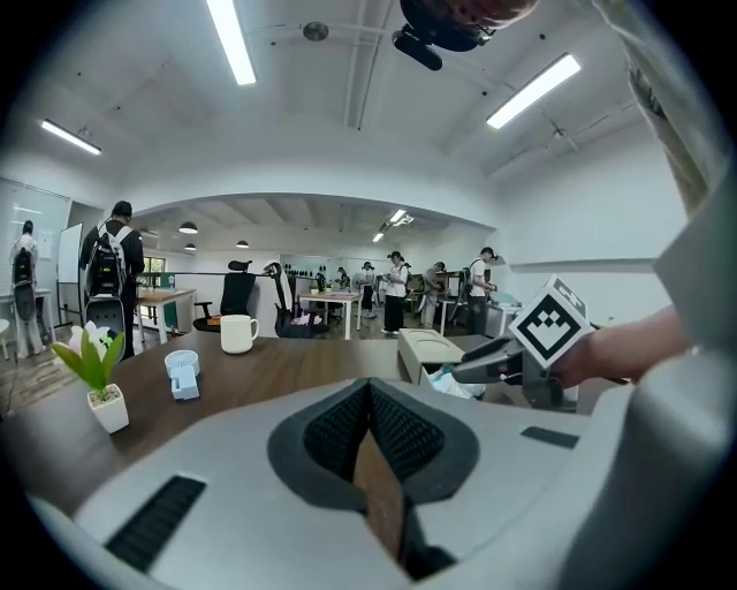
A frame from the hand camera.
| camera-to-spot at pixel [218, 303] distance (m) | 1.91 |
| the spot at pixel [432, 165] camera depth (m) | 2.38 |
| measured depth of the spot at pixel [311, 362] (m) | 0.42 |
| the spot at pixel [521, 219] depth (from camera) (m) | 2.32 |
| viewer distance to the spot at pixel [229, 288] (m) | 1.85 |
